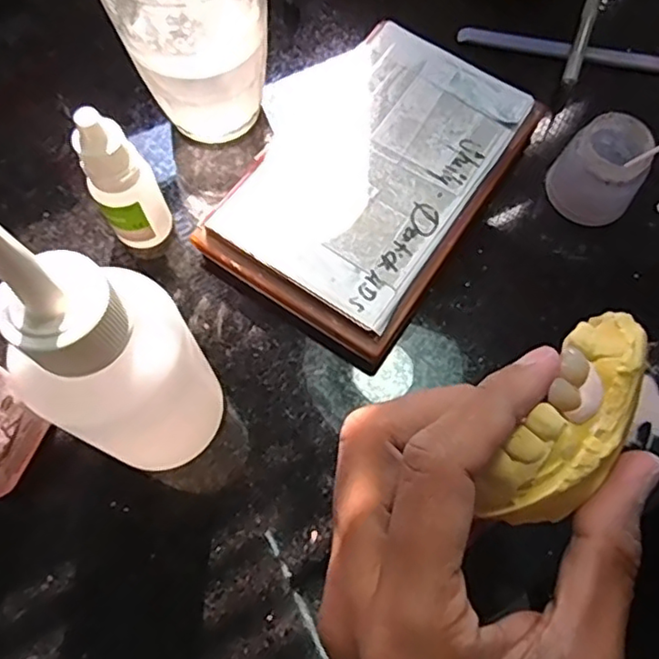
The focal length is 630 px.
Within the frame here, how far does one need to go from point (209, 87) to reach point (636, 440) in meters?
0.23

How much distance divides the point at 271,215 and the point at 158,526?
0.13 metres

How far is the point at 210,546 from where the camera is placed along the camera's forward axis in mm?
241

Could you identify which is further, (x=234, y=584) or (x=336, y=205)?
(x=336, y=205)

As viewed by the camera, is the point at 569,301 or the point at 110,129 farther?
the point at 569,301

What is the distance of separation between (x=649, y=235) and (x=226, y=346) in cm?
20.2

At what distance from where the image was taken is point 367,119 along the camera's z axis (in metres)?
0.28

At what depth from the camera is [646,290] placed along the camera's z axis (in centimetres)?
27.7

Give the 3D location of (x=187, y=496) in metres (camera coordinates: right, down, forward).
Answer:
(-0.054, 0.063, 0.247)

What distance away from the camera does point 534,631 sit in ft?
0.53

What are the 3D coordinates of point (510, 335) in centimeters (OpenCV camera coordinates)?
(8.0, 0.2, 27.2)

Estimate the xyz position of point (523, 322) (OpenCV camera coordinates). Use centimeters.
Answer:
(8.6, -0.4, 27.4)

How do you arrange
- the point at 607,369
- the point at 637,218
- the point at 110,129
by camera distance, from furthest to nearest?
the point at 637,218
the point at 110,129
the point at 607,369

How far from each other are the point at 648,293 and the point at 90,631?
26.3cm

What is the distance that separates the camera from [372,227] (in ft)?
0.87

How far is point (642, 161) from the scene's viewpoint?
259 millimetres

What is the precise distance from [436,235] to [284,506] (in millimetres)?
126

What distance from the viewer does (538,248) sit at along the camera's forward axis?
0.28 metres

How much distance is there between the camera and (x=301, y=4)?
13.23 inches

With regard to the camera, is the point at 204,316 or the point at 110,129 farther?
the point at 204,316

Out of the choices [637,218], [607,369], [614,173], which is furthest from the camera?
[637,218]

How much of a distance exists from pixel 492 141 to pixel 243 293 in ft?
0.44

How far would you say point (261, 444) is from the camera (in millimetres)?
254
